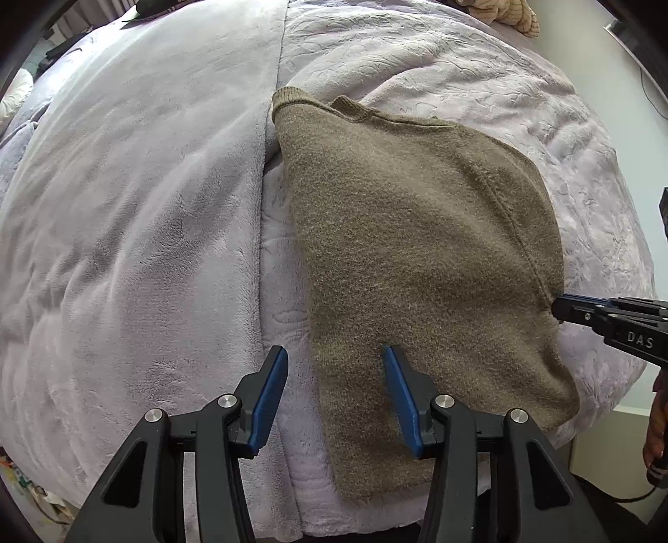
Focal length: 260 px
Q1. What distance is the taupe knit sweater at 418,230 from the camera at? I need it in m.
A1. 0.137 metres.

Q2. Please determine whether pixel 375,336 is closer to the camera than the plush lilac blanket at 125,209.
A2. Yes.

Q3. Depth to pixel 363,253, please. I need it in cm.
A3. 13.2 centimetres.

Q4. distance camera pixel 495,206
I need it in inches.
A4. 5.9 inches.

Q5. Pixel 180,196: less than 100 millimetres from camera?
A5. No.

